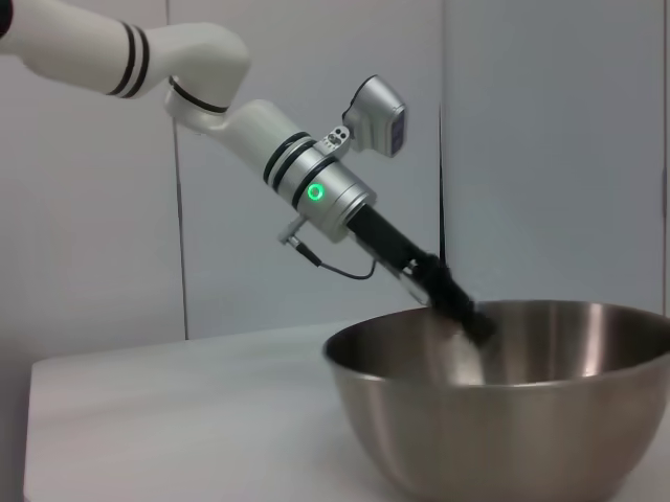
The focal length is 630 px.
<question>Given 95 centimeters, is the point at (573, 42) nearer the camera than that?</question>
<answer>yep</answer>
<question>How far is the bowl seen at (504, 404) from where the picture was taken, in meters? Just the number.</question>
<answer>0.321</answer>
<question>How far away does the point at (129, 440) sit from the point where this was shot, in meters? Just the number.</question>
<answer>0.496</answer>
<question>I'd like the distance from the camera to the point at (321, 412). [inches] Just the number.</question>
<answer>21.6</answer>
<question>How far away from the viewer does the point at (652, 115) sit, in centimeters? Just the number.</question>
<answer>65.9</answer>
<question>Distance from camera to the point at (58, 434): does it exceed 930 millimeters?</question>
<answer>nope</answer>
